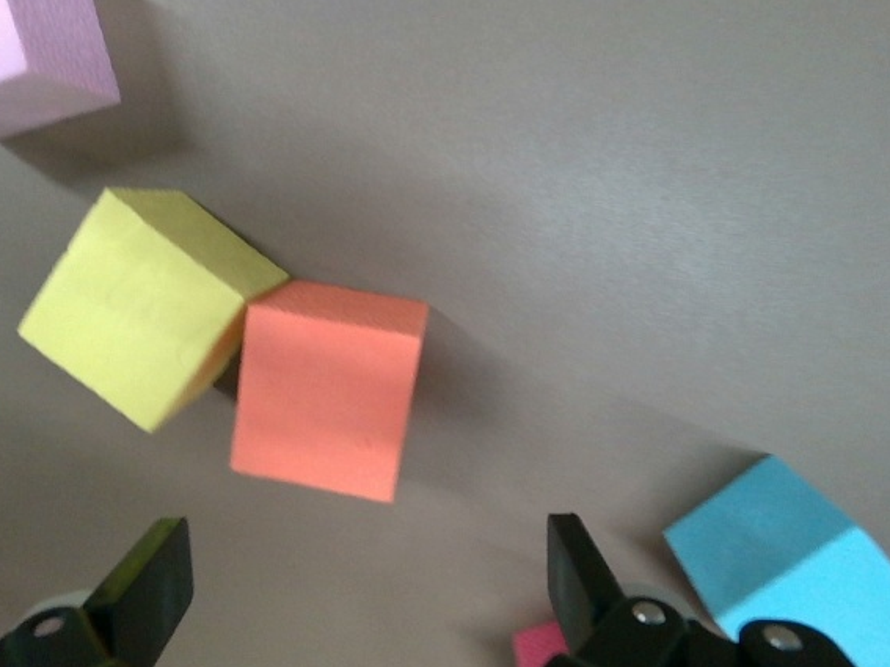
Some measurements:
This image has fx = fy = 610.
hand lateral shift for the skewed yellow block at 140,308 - left 0.082 m
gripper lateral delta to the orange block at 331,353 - left 0.015 m
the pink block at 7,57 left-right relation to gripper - left
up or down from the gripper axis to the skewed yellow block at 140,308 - up
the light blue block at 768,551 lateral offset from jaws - right 0.144 m
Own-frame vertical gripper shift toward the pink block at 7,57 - up
